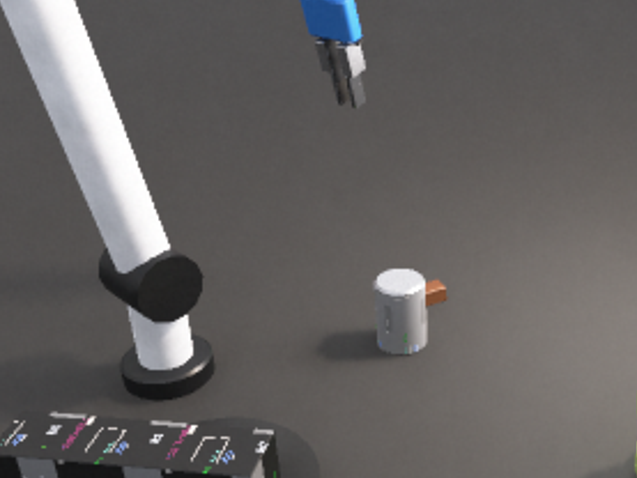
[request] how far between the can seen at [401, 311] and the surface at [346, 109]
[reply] 1.09 metres
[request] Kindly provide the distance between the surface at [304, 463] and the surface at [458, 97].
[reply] 1.41 metres
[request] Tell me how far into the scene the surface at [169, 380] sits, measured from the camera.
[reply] 1.33 metres
